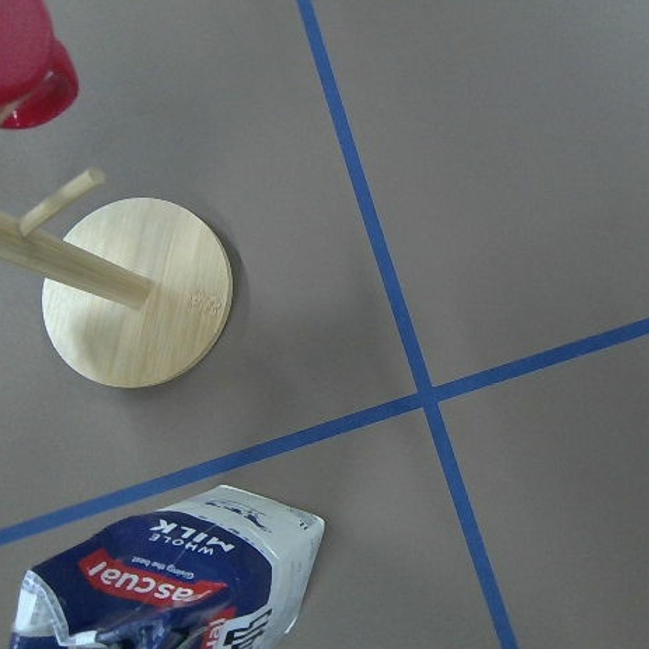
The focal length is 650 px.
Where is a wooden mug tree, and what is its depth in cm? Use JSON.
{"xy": [138, 285], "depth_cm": 41.4}
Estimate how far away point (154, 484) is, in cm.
42.2
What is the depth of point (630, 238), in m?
0.429
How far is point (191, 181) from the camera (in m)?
0.452
